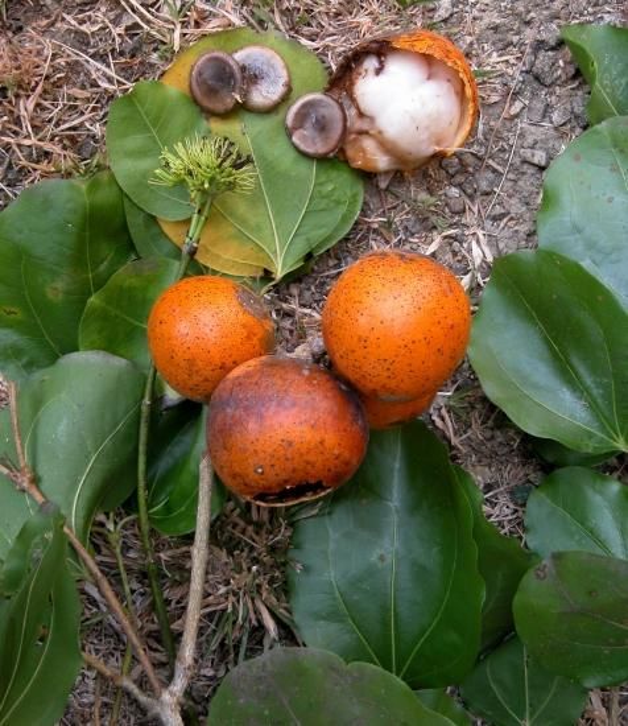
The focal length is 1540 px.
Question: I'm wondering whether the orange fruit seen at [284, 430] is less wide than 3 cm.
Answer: No

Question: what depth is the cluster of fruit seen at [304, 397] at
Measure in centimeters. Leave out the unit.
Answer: 51.2

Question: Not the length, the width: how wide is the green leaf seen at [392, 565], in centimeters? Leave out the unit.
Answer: 7.1

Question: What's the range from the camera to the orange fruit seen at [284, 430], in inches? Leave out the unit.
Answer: 20.0

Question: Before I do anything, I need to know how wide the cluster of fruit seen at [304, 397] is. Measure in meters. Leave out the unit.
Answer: 0.100

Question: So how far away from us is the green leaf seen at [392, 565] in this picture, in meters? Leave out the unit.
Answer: 0.582

